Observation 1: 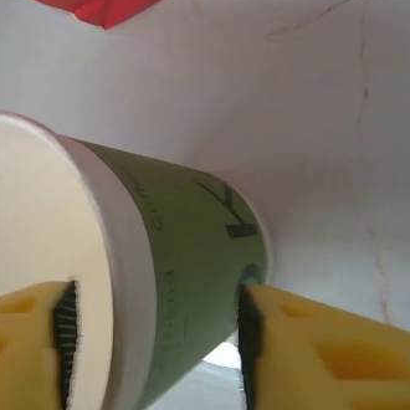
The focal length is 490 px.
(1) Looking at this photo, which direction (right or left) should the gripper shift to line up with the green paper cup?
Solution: Left.
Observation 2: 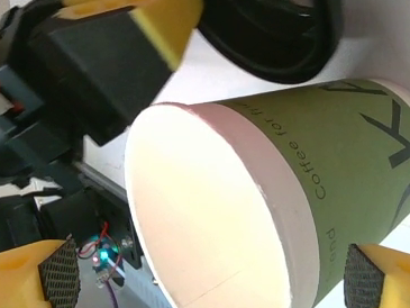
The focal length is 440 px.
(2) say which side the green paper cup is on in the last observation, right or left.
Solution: Right.
